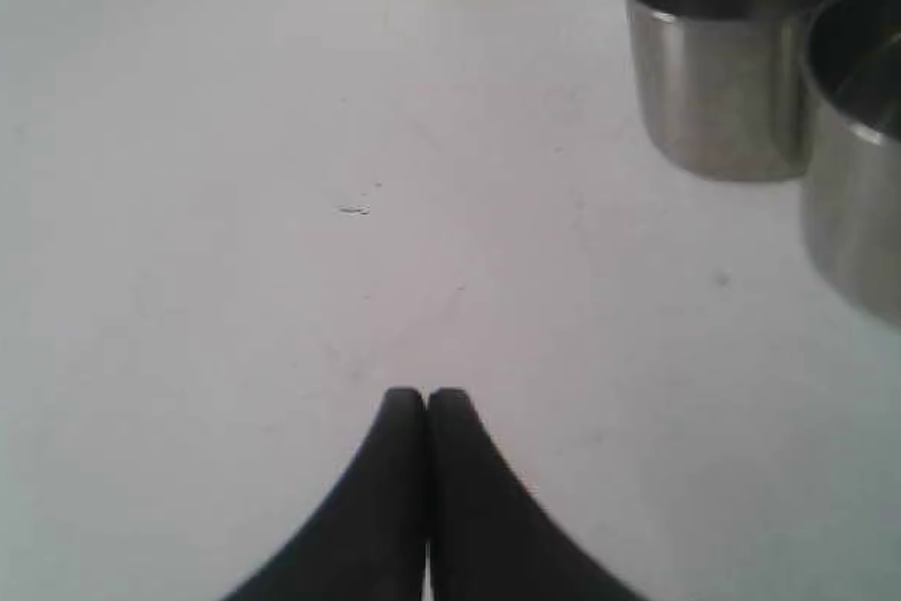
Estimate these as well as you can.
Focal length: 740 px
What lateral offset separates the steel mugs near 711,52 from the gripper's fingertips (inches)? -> Around 3.3 inches to the right.
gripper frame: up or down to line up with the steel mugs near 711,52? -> Shift up.
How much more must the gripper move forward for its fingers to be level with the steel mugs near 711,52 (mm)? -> Close to 122 millimetres.
